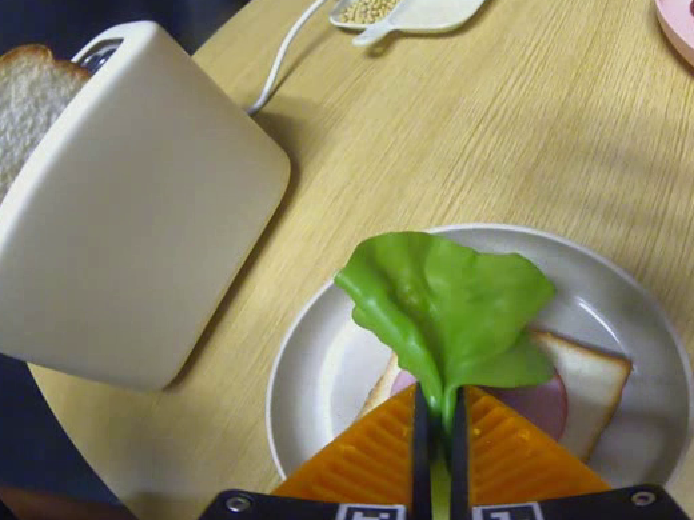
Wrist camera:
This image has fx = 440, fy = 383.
Ranking the white plate at 642,339 and the surface at 677,135 by distance from the camera, which comes out farther?
A) the white plate at 642,339
B) the surface at 677,135
Answer: B)
Ranking the surface at 334,184 and the cream toaster at 124,207 by distance from the camera, which comes out farther?
A) the surface at 334,184
B) the cream toaster at 124,207
Answer: A)
Ranking the surface at 526,95 and the green leaf at 449,307 by distance from the camera, which comes out farther?
A) the surface at 526,95
B) the green leaf at 449,307
Answer: A)
